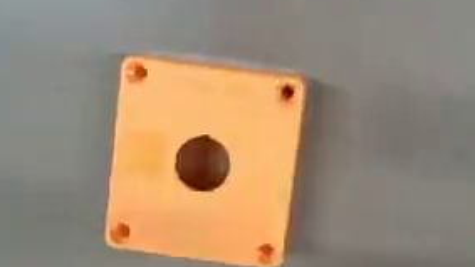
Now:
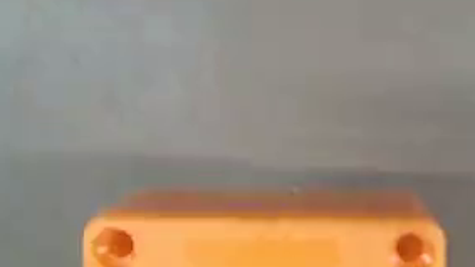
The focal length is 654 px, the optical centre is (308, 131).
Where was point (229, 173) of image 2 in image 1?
out of view
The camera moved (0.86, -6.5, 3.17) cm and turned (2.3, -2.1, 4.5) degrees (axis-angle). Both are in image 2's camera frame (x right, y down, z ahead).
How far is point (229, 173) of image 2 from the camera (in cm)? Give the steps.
Same point in image 1: out of view, so can't triangulate
Estimated depth: about 24.7 cm
